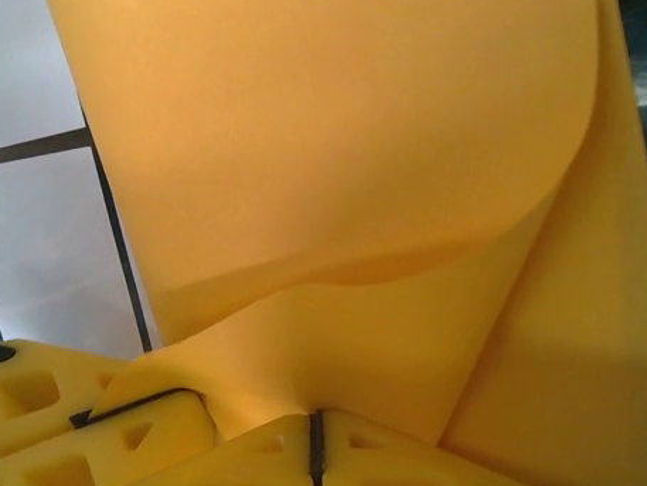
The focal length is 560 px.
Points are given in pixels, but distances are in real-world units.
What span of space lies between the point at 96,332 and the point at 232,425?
0.181 feet

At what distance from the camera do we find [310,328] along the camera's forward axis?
0.086 meters

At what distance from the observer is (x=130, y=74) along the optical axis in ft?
0.320

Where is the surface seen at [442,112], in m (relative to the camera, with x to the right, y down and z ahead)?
(0.014, -0.015, 0.065)

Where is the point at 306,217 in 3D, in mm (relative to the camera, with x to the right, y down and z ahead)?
(-3, -4, 83)

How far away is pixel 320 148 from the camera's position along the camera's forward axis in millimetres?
77

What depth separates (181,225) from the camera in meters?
0.102

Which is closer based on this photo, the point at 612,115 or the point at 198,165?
the point at 612,115

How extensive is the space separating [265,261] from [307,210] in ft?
0.045

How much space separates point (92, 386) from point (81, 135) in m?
0.053

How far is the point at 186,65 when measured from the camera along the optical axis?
0.088m

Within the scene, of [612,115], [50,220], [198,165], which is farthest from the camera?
[50,220]

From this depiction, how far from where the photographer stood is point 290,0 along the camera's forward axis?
0.240ft

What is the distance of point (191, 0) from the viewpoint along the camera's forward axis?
0.275ft

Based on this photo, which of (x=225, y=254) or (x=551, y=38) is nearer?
(x=551, y=38)

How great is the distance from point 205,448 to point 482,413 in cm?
5.7

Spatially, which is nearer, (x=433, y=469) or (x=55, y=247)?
(x=433, y=469)

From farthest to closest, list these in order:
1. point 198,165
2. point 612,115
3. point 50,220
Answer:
1. point 50,220
2. point 198,165
3. point 612,115

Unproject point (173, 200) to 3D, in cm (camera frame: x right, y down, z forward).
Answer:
(-2.7, -0.8, 10.1)

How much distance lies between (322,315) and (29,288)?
0.118 meters

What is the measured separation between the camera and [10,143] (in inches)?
5.59

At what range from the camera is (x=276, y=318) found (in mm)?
90
